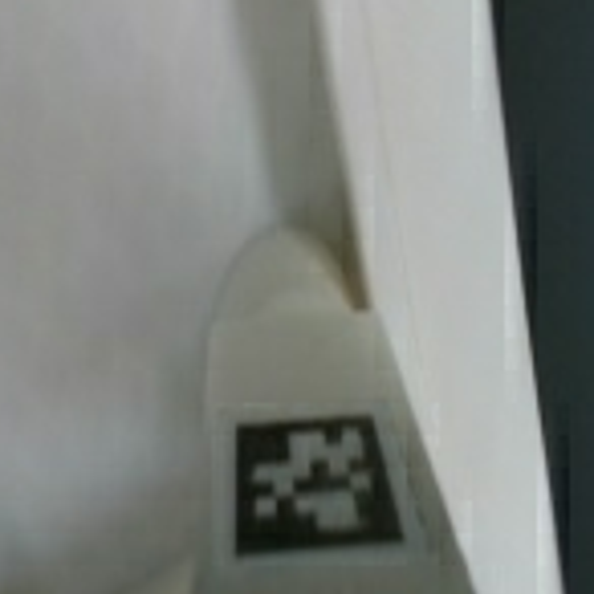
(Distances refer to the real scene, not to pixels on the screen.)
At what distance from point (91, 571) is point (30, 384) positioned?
0.097 ft

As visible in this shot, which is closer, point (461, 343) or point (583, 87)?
point (461, 343)

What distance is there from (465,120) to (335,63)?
0.024 m

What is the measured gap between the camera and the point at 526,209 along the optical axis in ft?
0.494

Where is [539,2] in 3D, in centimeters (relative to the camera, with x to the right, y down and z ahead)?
(5.2, -3.6, 14.2)

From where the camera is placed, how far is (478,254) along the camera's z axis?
0.121 metres

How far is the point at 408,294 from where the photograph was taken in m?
0.121

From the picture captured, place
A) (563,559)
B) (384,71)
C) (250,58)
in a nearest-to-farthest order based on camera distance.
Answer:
(384,71)
(250,58)
(563,559)

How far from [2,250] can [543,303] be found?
0.408 feet

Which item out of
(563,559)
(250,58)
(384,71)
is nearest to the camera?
(384,71)

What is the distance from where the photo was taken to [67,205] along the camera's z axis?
139mm

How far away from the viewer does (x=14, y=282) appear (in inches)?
5.55

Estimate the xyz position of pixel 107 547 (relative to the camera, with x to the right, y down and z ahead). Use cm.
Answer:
(-4.6, 3.4, 15.3)

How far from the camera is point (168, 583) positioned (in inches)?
6.11

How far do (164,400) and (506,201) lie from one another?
7.9cm

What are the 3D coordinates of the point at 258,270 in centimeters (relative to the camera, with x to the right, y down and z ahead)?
(-0.8, -0.3, 13.7)

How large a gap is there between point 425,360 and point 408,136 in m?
0.025

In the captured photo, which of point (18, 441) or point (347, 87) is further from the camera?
point (18, 441)

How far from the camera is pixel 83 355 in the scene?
0.145 meters

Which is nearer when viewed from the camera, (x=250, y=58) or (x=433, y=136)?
(x=433, y=136)

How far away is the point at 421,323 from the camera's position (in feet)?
0.402

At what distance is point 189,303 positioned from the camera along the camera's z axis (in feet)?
0.476
